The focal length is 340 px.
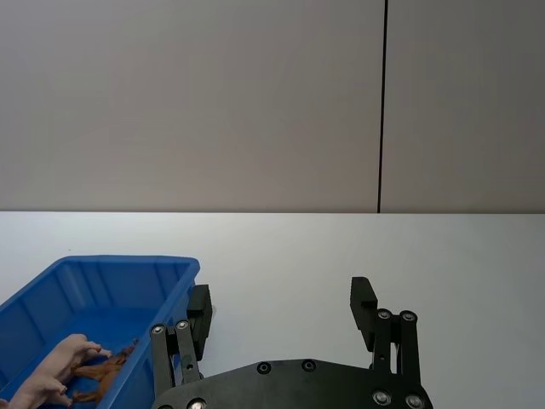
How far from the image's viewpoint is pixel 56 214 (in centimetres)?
68.9

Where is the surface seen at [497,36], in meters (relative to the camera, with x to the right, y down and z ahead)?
(0.293, -0.218, 0.430)

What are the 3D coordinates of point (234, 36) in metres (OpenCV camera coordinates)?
(-0.054, -0.252, 0.497)

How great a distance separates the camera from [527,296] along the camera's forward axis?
1.208 feet

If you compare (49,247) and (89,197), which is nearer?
(49,247)

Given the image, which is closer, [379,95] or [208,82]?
[379,95]

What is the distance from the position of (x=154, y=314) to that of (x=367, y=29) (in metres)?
0.463

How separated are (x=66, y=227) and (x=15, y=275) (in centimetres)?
14.5

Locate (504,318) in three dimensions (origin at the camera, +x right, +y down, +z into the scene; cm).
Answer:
(24.3, 11.8, 34.5)

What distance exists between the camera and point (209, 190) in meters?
0.623

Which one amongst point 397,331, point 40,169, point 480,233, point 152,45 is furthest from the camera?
point 40,169

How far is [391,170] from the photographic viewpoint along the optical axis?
53.8cm

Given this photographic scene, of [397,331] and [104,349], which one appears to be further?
[104,349]

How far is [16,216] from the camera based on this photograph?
0.695 m

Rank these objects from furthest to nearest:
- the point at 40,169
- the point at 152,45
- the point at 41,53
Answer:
the point at 40,169 > the point at 41,53 > the point at 152,45

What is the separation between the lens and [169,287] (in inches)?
14.98

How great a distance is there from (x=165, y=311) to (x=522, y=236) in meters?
0.481

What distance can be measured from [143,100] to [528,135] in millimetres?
596

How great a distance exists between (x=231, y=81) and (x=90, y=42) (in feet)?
0.793

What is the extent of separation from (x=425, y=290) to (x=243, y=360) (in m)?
0.224

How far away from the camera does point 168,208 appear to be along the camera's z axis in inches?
25.86

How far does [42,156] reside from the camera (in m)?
0.658

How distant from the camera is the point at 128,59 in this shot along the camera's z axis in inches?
21.35
